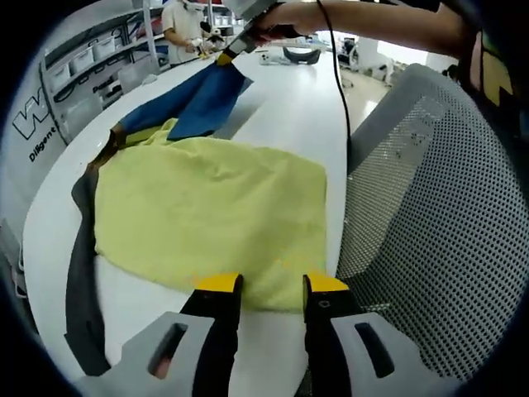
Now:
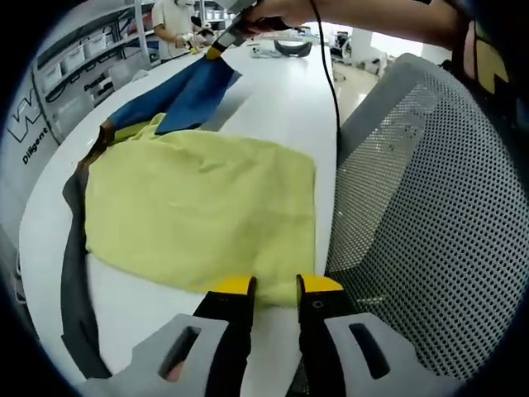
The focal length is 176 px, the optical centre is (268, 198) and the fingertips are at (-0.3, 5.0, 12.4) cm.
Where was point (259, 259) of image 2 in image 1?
[269, 266]
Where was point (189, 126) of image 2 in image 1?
[202, 134]
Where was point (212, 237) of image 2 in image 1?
[224, 244]
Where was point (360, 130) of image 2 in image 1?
[371, 139]
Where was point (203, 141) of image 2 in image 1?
[217, 148]
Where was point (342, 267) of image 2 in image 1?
[351, 274]
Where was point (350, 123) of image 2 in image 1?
[360, 132]
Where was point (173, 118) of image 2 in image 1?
[186, 124]
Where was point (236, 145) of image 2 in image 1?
[250, 153]
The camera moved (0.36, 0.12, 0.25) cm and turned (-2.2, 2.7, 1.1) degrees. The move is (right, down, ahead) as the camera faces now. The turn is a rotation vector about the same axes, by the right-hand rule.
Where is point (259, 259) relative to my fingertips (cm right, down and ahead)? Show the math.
In image 1: (269, 266)
Lens distortion: small
With the camera's turn undone = (269, 266) rotated by (2.2, -2.7, -1.1) degrees = (262, 258)
Shift in x = 262 - 259 = 3 px, too small to triangulate
Estimated depth ≈ 12.9 cm
Right of the camera ≈ -0.7 cm
Down from the camera ≈ 4.7 cm
Offset = (right, down, depth) - fingertips = (-0.7, 4.7, 12.9) - (-0.3, 5.0, 12.4) = (-0.4, -0.3, 0.5) cm
Between the fingers? yes
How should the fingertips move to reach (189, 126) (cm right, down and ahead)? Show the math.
In image 1: (202, 134)
Lens distortion: too large to triangulate
Estimated depth ≈ 22.1 cm
Right of the camera ≈ -11.5 cm
Down from the camera ≈ -10.3 cm
Offset = (right, down, depth) - fingertips = (-11.5, -10.3, 22.1) - (-0.3, 5.0, 12.4) = (-11.2, -15.3, 9.7) cm
Between the fingers? no
